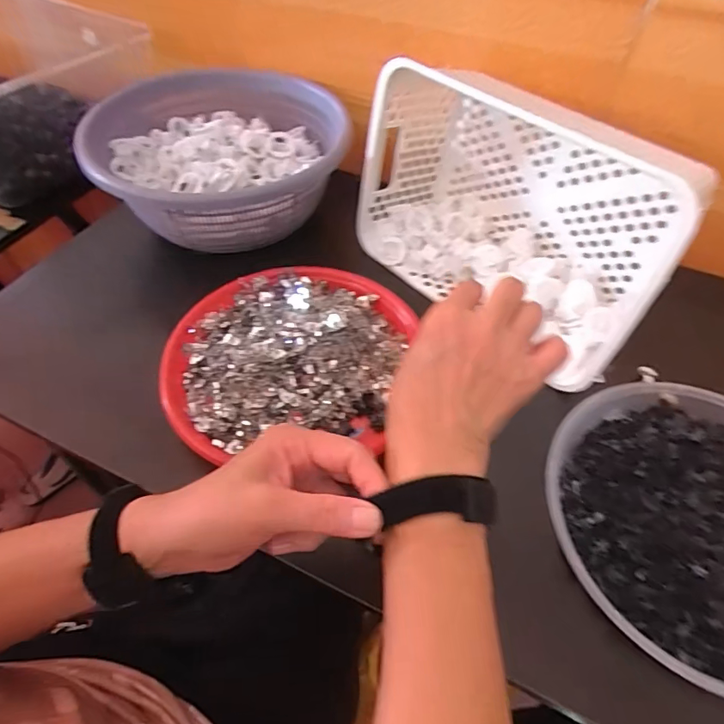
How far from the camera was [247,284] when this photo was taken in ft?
1.66

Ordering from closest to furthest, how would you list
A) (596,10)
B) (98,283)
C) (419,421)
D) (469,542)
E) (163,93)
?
1. (469,542)
2. (419,421)
3. (596,10)
4. (98,283)
5. (163,93)

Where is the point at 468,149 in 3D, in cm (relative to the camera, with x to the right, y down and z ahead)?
(12.0, -24.0, 55.6)

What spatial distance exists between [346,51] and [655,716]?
68.5 centimetres

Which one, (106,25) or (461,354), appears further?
(106,25)

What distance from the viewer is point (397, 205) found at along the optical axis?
1.891 ft

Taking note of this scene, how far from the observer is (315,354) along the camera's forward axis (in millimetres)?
457

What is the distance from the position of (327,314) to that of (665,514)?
1.042 ft

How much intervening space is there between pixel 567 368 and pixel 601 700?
0.867ft

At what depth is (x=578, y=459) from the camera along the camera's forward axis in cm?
42.0

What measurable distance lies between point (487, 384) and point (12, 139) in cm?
65.7

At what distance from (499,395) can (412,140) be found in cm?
36.9

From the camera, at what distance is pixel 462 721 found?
0.704ft

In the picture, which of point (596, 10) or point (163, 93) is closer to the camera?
point (596, 10)

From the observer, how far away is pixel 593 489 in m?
0.40

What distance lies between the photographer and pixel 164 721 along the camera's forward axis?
0.35m

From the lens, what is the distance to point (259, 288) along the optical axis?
506 mm

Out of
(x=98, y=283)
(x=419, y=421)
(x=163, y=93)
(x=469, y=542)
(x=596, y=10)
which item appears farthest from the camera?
(x=163, y=93)

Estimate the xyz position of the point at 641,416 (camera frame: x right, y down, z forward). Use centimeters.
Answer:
(24.2, 4.7, 42.8)

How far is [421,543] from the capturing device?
248 millimetres

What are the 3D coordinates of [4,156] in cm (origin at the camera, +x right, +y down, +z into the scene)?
(-43.1, -24.8, 59.4)

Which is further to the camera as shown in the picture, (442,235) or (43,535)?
(442,235)

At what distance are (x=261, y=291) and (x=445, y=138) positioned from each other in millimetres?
273
